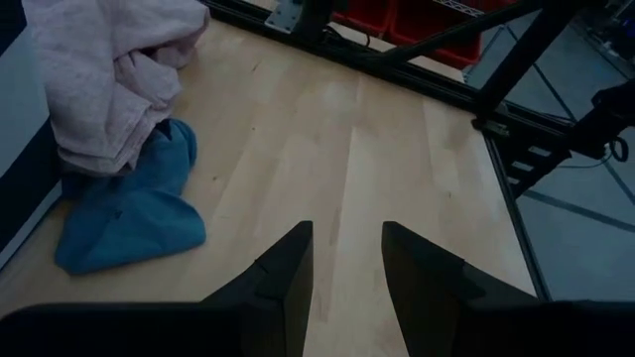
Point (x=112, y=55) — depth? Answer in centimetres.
Somewhere near 31.3 cm.
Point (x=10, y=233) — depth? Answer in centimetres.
Somewhere near 22.1 cm.
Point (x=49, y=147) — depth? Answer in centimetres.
Somewhere near 23.4 cm.
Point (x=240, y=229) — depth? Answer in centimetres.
Somewhere near 31.4 cm.
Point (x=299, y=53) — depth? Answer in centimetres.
Somewhere near 58.0 cm.
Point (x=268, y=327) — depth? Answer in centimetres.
Somewhere near 4.8 cm.
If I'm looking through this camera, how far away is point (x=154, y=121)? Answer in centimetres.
That's 30.4 cm.
